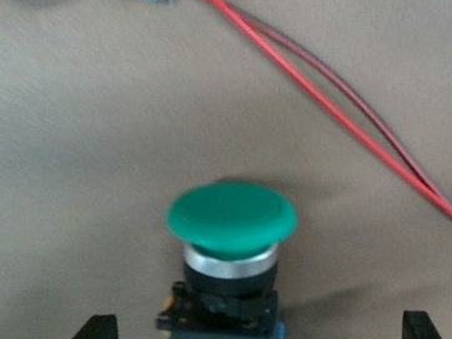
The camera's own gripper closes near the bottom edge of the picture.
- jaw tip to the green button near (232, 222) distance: 1.7 inches
